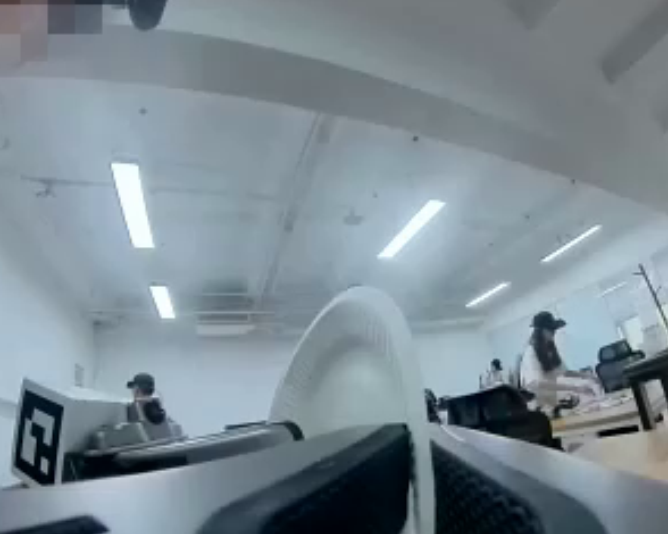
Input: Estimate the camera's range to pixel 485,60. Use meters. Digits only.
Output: 1.58
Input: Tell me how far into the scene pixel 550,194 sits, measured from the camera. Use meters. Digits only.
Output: 4.58
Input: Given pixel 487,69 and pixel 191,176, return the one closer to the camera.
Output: pixel 487,69
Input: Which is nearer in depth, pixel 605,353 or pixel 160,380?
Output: pixel 605,353
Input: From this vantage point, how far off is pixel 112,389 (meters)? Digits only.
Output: 5.37
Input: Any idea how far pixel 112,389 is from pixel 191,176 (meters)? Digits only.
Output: 4.22
